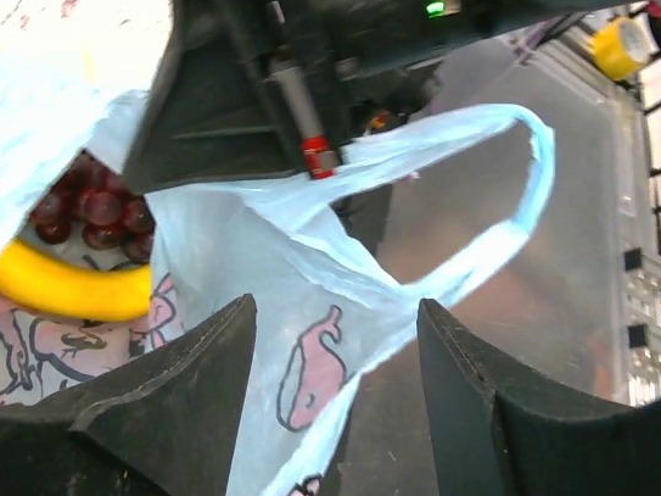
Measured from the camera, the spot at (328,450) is 21.2 centimeters away.
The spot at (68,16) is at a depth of 38.3 centimeters.
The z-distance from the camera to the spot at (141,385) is 8.3 centimeters.
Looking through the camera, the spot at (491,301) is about 49.8 centimeters away.
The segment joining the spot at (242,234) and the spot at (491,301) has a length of 32.7 centimeters.
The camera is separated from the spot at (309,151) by 17.7 centimeters.
